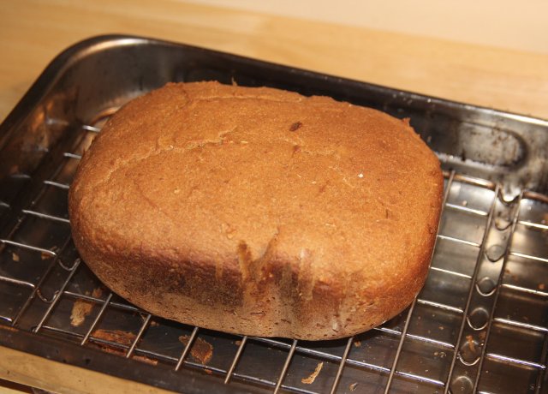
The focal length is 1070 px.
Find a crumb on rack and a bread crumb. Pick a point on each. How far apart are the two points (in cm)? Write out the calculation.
Crumb on rack: pixel (83, 308), depth: about 54.9 cm
Bread crumb: pixel (199, 349), depth: about 53.2 cm
Difference in the image plane: about 6.3 cm
Depth difference = 54.9 - 53.2 = 1.7 cm
Straight-line distance = sqrt(difference in the image plane^2 + depth difference^2) = sqrt(6.3^2 + 1.7^2) = 6.5 cm
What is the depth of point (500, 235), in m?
0.58
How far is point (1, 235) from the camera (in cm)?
57.5
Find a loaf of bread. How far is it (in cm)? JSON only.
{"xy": [259, 211], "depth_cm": 50.3}
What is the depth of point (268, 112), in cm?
55.1
